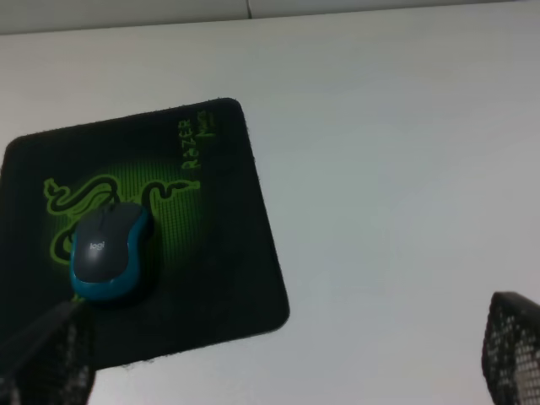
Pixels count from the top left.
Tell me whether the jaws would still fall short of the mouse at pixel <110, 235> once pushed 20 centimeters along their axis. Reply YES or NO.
YES
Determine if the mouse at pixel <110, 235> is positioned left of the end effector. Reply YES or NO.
YES
